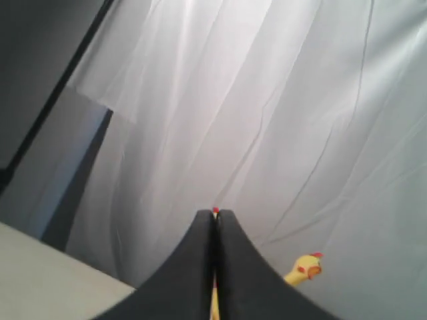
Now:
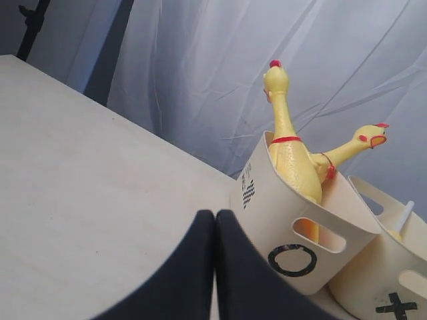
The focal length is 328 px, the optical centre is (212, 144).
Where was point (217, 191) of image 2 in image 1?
out of view
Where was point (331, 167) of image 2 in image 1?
hidden
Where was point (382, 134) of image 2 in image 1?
[317, 264]
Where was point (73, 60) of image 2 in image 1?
[39, 197]
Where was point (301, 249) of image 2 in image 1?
out of view
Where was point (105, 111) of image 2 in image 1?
[63, 260]
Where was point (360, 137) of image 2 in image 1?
[299, 269]
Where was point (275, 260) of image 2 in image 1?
out of view
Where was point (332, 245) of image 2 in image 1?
out of view
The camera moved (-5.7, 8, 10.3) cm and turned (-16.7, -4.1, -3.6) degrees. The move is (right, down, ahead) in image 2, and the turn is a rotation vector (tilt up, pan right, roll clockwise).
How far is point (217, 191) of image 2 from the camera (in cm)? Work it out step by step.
Same point in image 1: out of view, so can't triangulate
Depth by eye ~ 63.0 cm
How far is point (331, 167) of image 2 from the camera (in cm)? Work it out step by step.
Same point in image 1: hidden, so can't triangulate
Depth by eye ~ 60.9 cm
